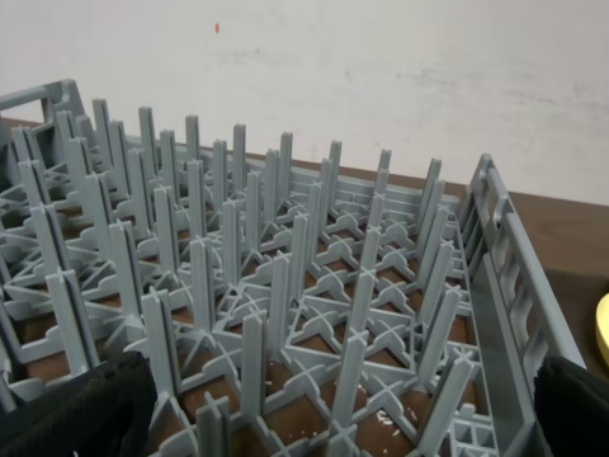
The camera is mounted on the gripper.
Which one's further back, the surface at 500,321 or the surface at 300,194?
the surface at 300,194
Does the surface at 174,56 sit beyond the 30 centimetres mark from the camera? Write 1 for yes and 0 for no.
1
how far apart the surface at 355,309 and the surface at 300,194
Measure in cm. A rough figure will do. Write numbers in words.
twenty-four centimetres
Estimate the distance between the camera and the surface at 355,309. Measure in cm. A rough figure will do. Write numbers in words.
twenty-six centimetres
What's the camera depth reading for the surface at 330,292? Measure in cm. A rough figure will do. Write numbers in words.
thirty-six centimetres
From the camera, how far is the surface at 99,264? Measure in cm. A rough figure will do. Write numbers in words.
thirty-six centimetres
